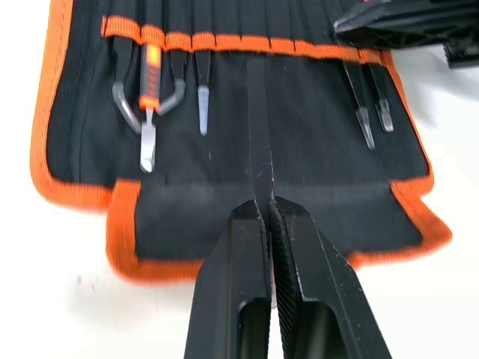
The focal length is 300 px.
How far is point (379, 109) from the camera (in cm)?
18.0
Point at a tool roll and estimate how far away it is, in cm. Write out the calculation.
Location: (358, 171)
Opposite edges: (32, 140), (419, 140)
Size in the image = 419 - 32 = 387 px
Actual size ≈ 20.5 cm
Distance from the camera = focal length * actual size / size in the image = 300 * 20.5 / 387 = 15.9 cm
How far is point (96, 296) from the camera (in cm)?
11.1
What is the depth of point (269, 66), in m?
0.178
